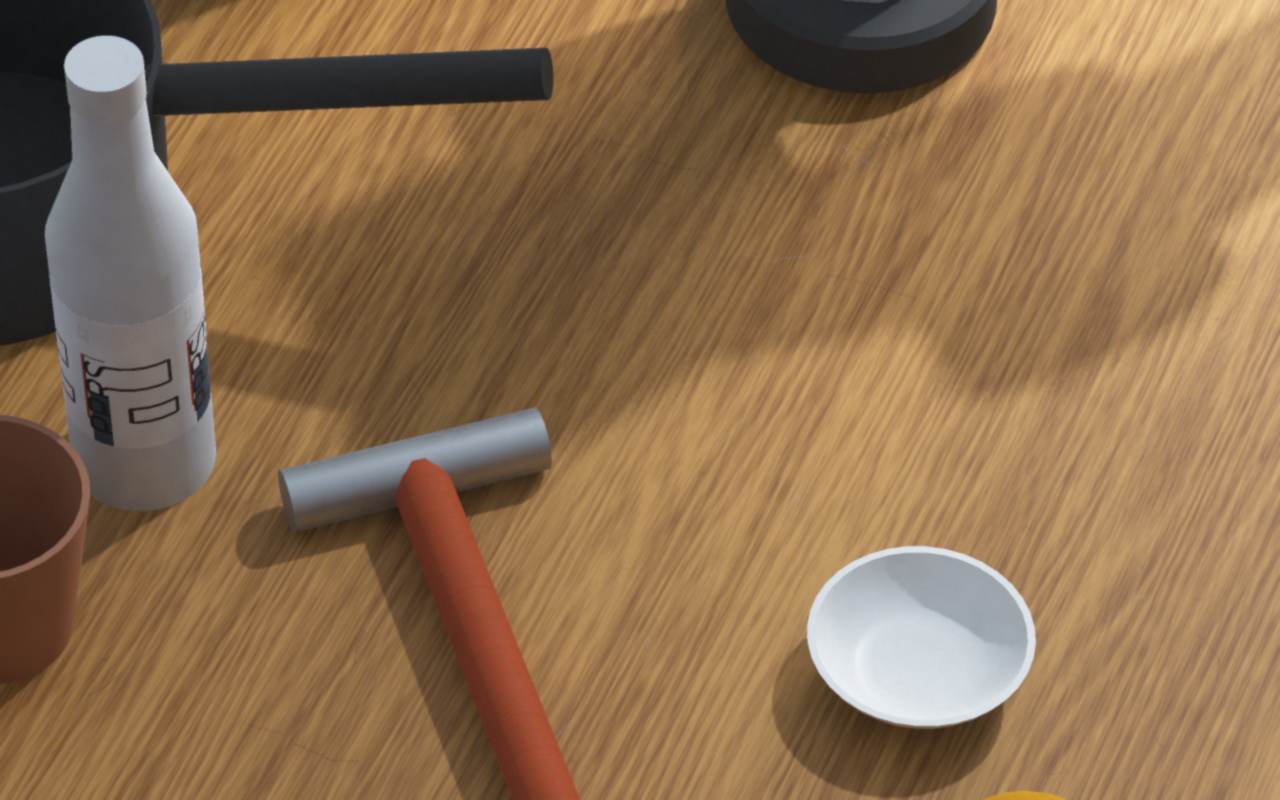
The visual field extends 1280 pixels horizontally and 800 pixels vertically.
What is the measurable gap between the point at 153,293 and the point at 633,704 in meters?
0.252

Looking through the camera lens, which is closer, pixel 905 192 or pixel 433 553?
pixel 433 553

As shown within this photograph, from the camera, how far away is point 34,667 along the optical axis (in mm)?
1943

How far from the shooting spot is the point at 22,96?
2.155m

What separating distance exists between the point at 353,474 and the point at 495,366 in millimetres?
103

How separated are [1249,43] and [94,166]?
23.06 inches

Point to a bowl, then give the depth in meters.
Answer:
(921, 636), 1.961 meters

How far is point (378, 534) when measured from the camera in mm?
1998

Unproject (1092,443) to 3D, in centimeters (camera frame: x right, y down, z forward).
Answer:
(19.0, 1.8, 203.4)

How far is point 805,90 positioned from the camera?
85.38 inches

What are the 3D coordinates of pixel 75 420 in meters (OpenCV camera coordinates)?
(-0.230, 0.008, 1.979)

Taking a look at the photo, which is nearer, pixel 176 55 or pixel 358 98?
pixel 358 98

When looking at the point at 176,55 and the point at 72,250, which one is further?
the point at 176,55

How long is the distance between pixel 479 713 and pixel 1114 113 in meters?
0.444

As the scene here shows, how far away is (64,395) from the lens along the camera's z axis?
1981 mm

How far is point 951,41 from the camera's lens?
2156 mm

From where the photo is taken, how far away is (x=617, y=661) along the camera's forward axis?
195.6 cm

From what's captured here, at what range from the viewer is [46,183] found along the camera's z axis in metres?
1.998

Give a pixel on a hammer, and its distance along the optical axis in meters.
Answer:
(453,566), 1.954 meters
